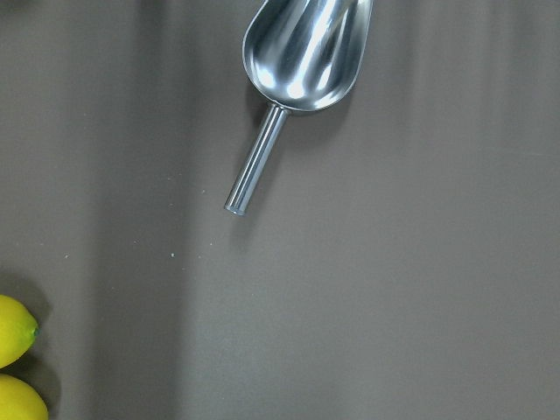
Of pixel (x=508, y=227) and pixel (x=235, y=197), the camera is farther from pixel (x=508, y=227).
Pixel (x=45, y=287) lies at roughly 37.6 centimetres from the camera.
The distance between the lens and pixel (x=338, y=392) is 39.5 centimetres.
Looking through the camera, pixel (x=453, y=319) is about 39.4 centimetres away.
